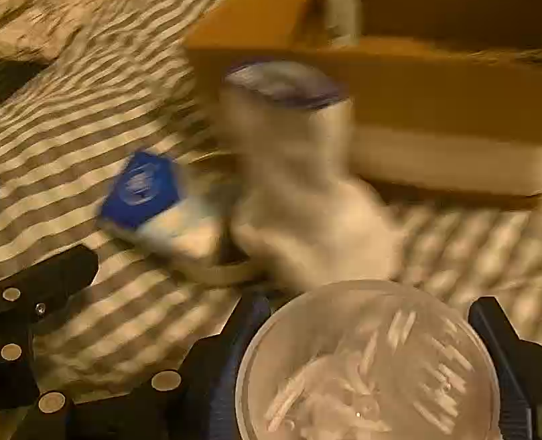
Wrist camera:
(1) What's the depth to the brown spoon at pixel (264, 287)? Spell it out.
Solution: Brown spoon not visible.
(2) Estimate the camera's range to the point at (143, 340). Spell it out.
Solution: Twenty-two centimetres.
(3) How far is the cardboard box at pixel (437, 93) from where the picture was taken? Spell it out.
Solution: Seventeen centimetres.
